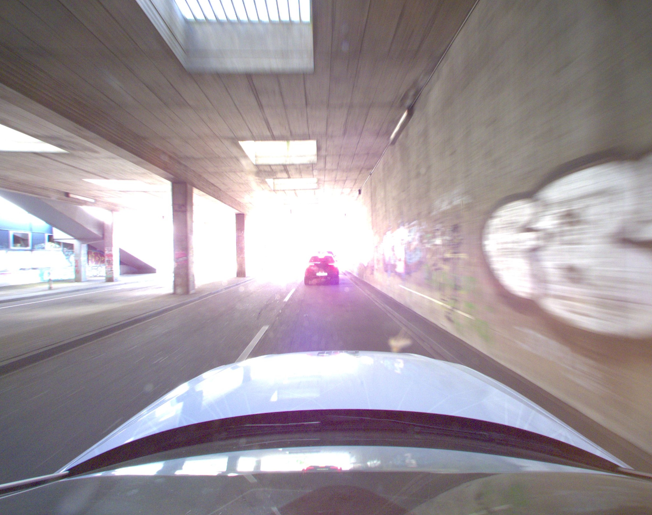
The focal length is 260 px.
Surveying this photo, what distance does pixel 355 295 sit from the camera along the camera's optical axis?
951 cm

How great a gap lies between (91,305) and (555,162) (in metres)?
11.8

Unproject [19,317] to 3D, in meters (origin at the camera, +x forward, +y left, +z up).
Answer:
(7.16, 8.13, -1.57)

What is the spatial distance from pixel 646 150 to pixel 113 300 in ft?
42.0

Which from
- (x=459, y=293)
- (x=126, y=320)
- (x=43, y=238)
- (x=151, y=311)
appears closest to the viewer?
(x=459, y=293)

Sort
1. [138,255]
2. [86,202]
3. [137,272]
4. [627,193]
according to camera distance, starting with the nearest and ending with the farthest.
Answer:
[627,193] → [86,202] → [138,255] → [137,272]

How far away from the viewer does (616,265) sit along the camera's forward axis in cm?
188

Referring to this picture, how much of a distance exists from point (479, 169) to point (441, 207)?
1221mm

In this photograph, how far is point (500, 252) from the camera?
3.16 meters

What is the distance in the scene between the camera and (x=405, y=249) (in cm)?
673

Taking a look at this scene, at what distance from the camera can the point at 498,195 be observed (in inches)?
124

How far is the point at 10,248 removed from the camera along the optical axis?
14467mm

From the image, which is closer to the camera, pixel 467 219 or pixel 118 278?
pixel 467 219

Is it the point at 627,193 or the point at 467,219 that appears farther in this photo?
the point at 467,219

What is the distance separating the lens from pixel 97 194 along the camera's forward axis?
14.0m

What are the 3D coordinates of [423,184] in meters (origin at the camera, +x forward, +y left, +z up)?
(5.48, -2.14, 1.58)

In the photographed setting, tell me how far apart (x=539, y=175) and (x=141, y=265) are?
27258 mm

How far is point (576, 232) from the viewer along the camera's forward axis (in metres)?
2.18

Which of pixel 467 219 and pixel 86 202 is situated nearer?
pixel 467 219

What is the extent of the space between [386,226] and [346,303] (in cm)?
296

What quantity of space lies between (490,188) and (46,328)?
27.5 ft

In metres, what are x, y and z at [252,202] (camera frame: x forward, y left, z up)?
(16.10, 4.53, 3.38)

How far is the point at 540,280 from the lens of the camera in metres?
2.54
